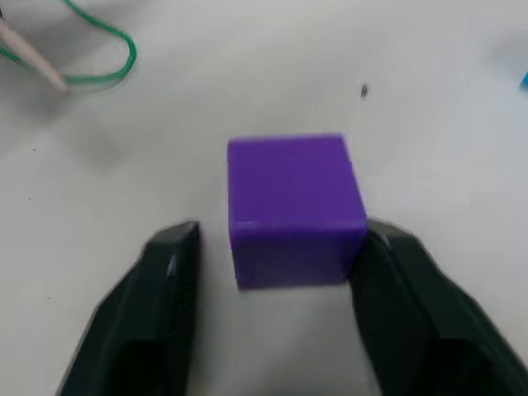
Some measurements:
The width of the purple block is 3 cm.
